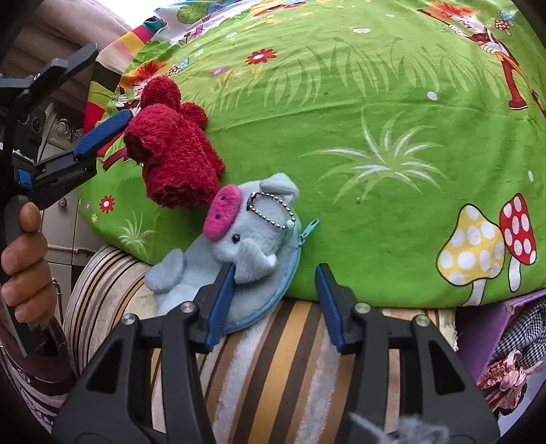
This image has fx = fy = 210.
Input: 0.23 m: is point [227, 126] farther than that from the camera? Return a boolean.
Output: false
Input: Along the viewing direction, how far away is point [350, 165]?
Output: 0.135 m
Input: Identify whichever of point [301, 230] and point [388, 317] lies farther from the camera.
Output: point [301, 230]
